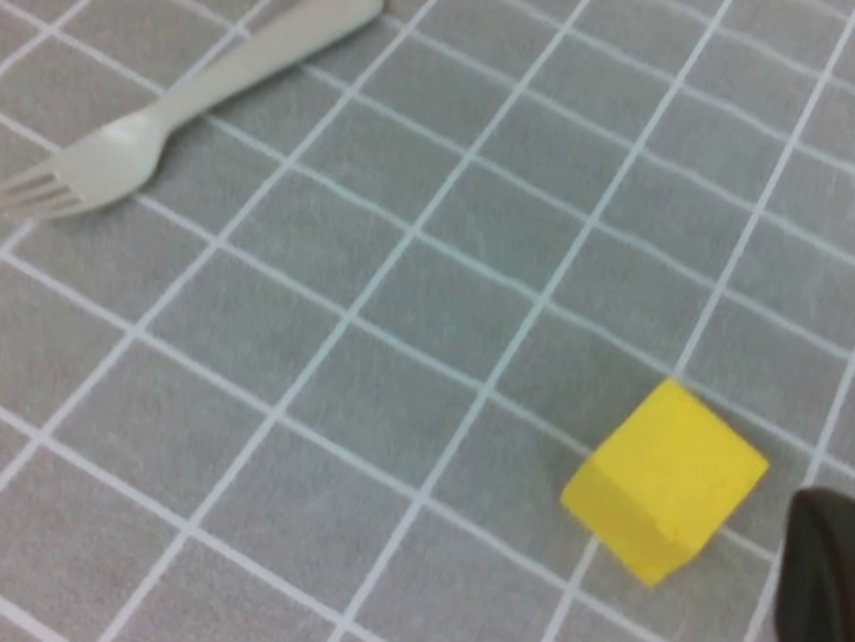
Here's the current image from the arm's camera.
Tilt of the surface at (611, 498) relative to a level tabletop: 89°
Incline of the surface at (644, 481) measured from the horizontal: 2°
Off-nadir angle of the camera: 31°
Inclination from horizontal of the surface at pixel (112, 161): 12°
